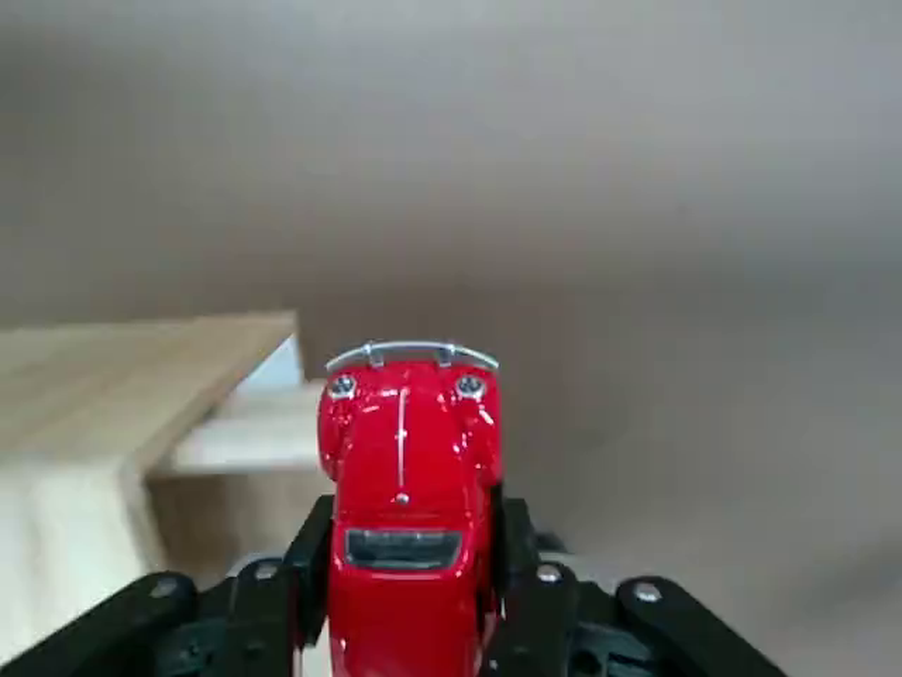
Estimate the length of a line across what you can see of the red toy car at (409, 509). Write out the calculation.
Actual span ≈ 3.6 cm
Edge pixels: (334, 509), (491, 509)
Span in pixels = 491 - 334 = 157 px
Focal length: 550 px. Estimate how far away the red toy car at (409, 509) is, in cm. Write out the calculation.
Depth = focal length × actual span / span in pixels = 550 × 3.6 / 157 = 12.6 cm
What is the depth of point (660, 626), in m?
0.091
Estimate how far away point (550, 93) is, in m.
0.333
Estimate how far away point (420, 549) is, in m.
0.119
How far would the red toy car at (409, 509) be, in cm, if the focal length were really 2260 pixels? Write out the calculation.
Depth = focal length × actual span / span in pixels = 2260 × 3.6 / 157 = 51.8 cm
